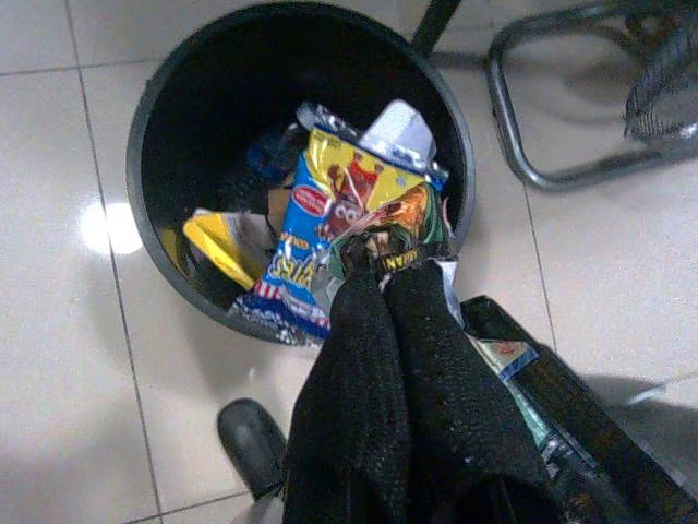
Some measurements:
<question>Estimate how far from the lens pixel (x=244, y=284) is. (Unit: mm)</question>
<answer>385 millimetres</answer>
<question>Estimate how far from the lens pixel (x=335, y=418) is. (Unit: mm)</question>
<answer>59 millimetres</answer>
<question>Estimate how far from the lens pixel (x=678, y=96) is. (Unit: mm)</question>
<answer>372 millimetres</answer>
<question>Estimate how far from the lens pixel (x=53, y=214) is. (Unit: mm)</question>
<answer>544 millimetres</answer>
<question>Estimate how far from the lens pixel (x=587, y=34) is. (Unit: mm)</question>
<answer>665 millimetres</answer>
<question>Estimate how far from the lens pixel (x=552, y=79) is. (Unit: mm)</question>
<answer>656 millimetres</answer>
